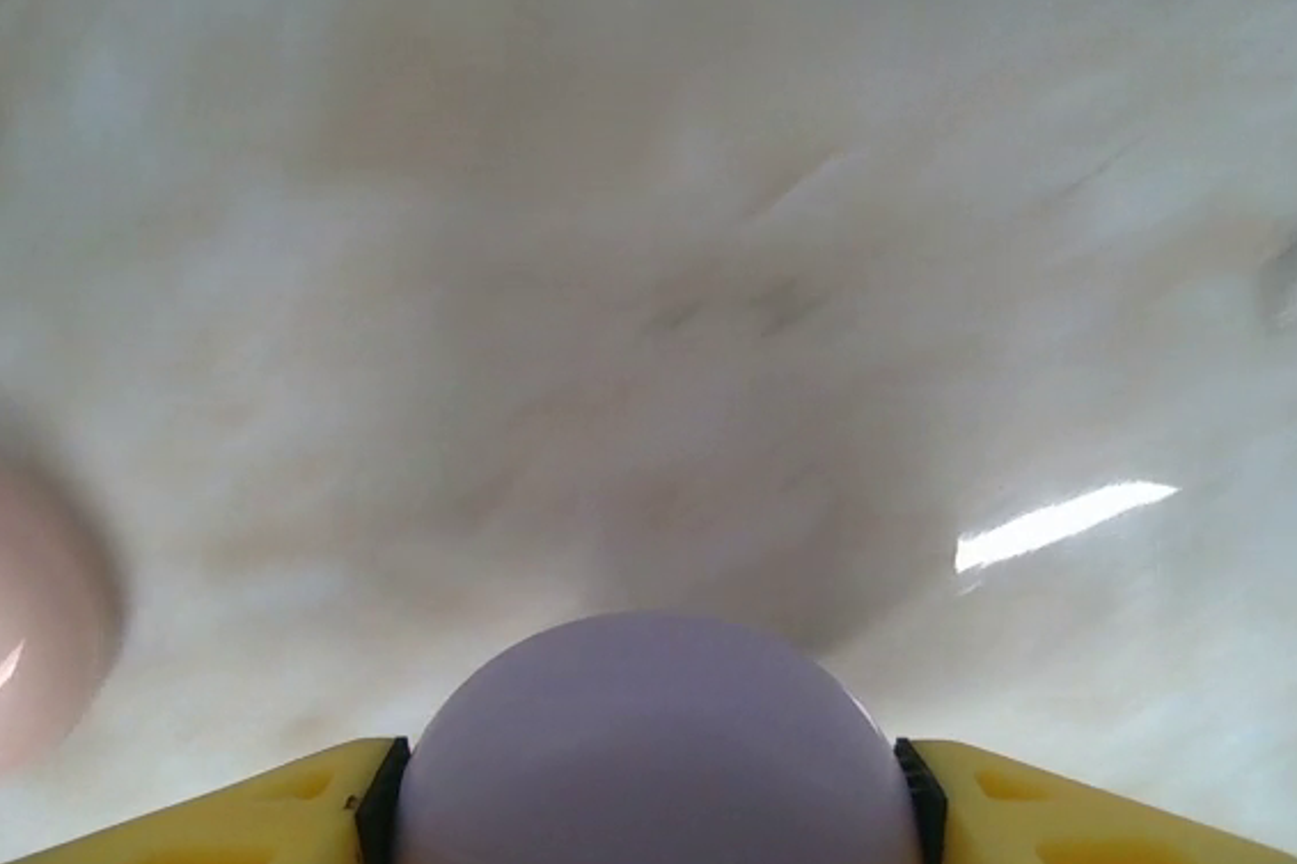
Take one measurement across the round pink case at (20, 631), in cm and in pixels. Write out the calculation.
Real size ≈ 4.1 cm
Edge pixels: (20, 473), (20, 764)
Size in the image = 764 - 473 = 291 px
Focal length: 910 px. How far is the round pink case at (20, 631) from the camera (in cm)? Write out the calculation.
Depth = focal length * real size / size in the image = 910 * 4.1 / 291 = 12.8 cm
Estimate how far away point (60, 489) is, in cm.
13.1
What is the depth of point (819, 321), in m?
0.115
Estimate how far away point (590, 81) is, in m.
0.111
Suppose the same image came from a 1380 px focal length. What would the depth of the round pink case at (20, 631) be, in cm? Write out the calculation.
Depth = focal length * real size / size in the image = 1380 * 4.1 / 291 = 19.4 cm
